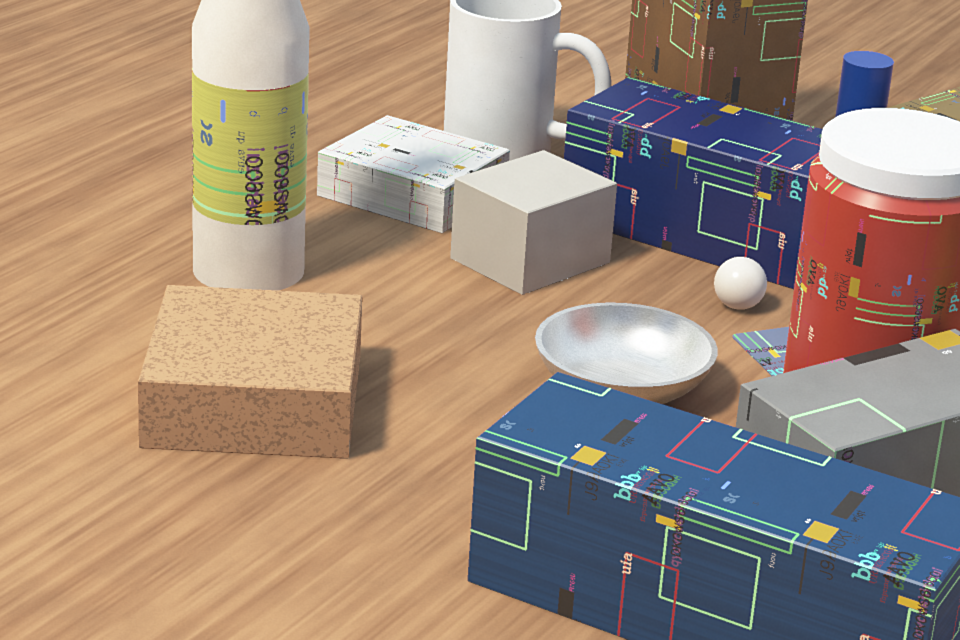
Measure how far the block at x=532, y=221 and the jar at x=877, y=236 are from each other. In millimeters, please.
232

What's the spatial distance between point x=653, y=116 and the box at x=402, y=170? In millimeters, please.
145

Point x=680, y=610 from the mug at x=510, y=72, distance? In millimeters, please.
499

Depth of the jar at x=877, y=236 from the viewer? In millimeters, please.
1008

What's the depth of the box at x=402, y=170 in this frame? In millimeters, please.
1271

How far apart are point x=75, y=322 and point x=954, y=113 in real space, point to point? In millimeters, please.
521

